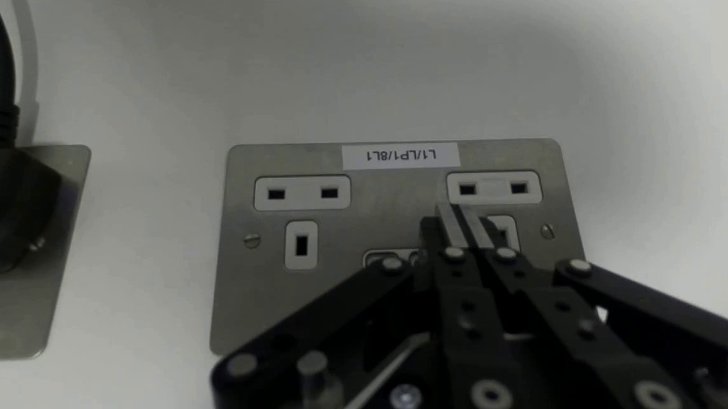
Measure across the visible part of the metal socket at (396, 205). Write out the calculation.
Actual span ≈ 15.1 cm
Edges: (218, 252), (563, 163)
Apparent span = √((563 − 218)² + (252 − 163)²) = 356 px
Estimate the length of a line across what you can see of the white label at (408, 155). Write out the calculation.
Actual span ≈ 5.2 cm
Edges: (342, 158), (459, 154)
Apparent span = √((459 − 342)² + (158 − 154)²) = 117 px
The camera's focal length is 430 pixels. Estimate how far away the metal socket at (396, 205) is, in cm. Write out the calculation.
Depth = focal length × actual span ÷ apparent span = 430 × 15.1 ÷ 356 = 18.2 cm
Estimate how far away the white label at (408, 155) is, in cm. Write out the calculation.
Depth = focal length × actual span ÷ apparent span = 430 × 5.2 ÷ 117 = 19.1 cm
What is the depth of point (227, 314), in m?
0.16
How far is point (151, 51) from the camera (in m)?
0.21
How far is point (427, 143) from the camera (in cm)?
19.3
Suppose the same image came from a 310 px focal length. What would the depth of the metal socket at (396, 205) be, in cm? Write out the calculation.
Depth = focal length × actual span ÷ apparent span = 310 × 15.1 ÷ 356 = 13.1 cm
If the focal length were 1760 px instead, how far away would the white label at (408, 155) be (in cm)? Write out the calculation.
Depth = focal length × actual span ÷ apparent span = 1760 × 5.2 ÷ 117 = 78.2 cm
